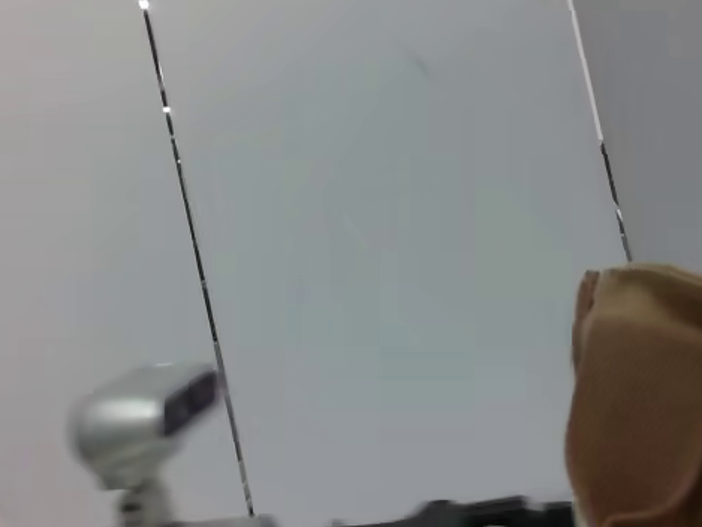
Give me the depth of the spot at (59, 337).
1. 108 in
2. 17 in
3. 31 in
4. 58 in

3.

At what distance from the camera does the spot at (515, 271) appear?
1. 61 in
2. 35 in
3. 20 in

2.

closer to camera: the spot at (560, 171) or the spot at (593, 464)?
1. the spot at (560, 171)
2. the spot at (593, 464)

2.

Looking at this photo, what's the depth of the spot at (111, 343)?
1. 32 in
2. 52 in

1.

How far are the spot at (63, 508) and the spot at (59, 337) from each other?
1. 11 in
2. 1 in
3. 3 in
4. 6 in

4.

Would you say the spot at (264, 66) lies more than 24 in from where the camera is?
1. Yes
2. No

1.

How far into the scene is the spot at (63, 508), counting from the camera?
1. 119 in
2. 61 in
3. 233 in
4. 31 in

4.

